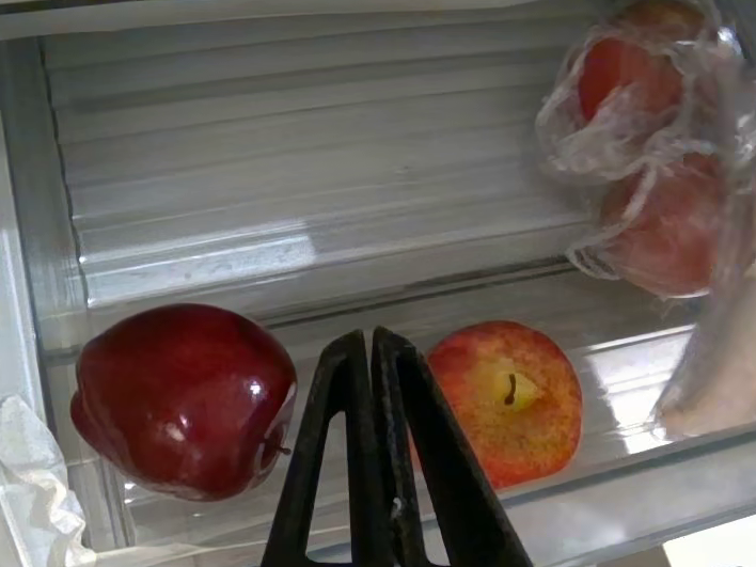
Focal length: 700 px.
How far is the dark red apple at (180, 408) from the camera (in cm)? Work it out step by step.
Actual span ≈ 7.4 cm
Edges: (164, 492), (201, 304)
Span in pixels = sqrt((201 - 164)^2 + (492 - 304)^2) = 192 px
Distance from the camera = focal length * actual span / span in pixels = 700 * 7.4 / 192 = 27.0 cm
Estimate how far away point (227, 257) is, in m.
0.362
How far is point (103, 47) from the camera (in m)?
0.361
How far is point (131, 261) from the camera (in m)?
0.350
